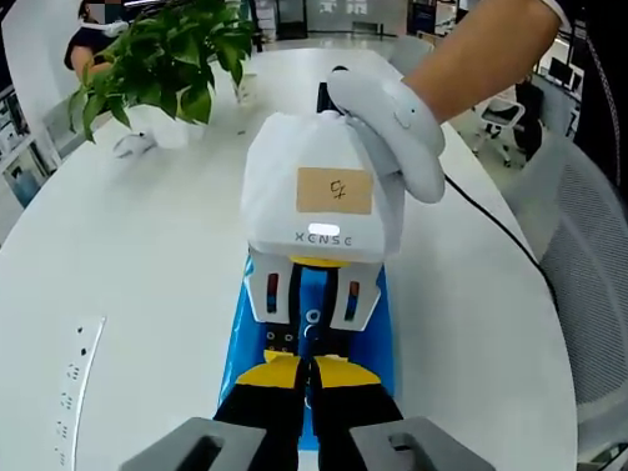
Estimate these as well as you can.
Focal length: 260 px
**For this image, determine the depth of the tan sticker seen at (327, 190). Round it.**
9 cm

